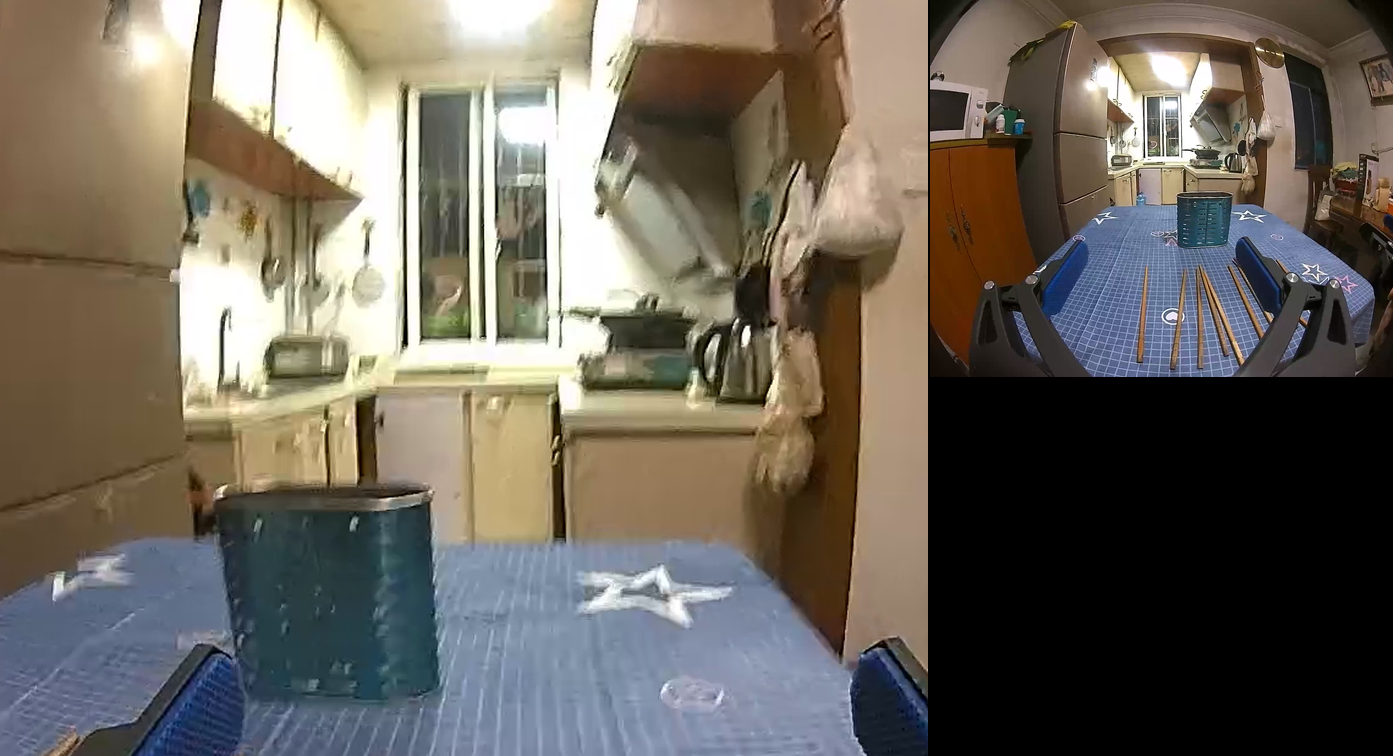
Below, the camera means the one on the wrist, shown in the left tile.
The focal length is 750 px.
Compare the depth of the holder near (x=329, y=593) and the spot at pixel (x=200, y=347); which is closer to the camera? It's the holder near (x=329, y=593).
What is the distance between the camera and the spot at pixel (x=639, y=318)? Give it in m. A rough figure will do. Around 2.25 metres.
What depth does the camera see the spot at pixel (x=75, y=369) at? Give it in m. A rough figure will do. 1.06 metres.
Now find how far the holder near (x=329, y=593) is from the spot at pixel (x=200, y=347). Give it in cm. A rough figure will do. It's about 240 centimetres.
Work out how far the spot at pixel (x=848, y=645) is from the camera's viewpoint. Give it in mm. Roughly 1347 millimetres from the viewpoint.
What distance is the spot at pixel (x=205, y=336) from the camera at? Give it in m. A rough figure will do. I'd estimate 2.73 metres.
